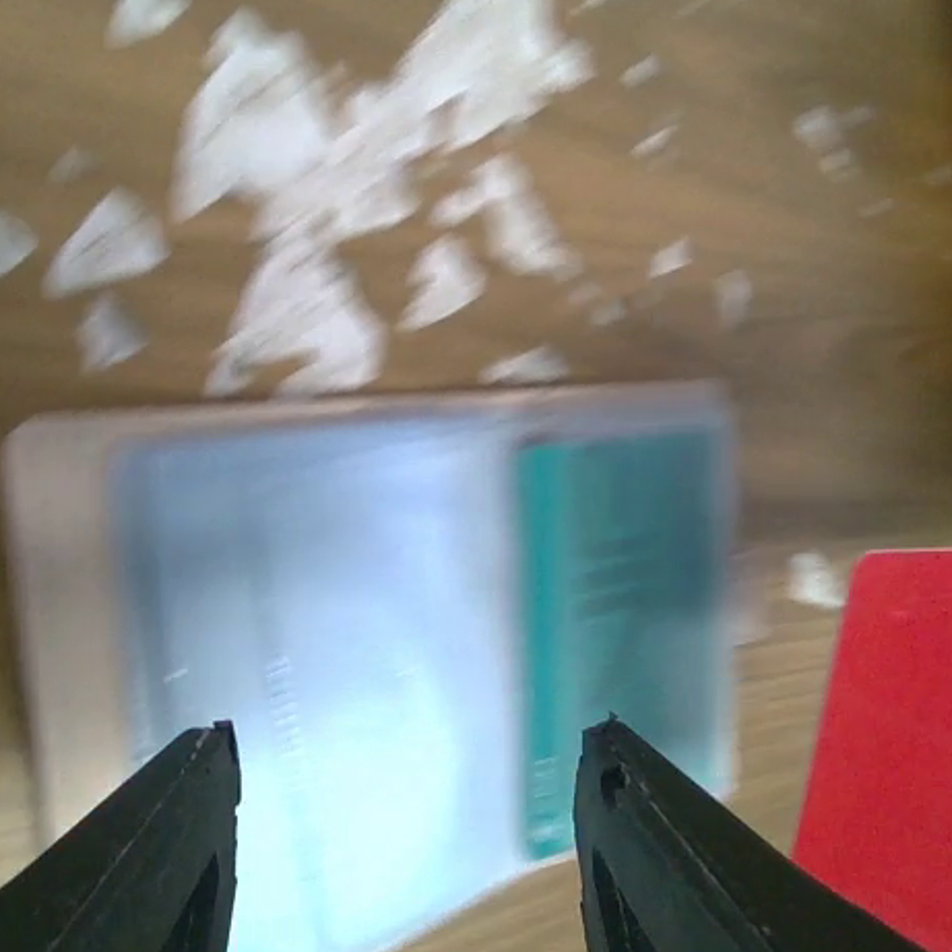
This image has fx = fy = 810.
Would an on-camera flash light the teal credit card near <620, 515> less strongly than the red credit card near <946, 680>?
Yes.
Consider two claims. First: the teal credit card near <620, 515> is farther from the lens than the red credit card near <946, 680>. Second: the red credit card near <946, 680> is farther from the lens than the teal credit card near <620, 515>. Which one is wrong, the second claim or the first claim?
The second claim.
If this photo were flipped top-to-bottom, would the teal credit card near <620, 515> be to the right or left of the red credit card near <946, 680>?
Left.
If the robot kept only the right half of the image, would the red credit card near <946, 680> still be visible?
Yes.
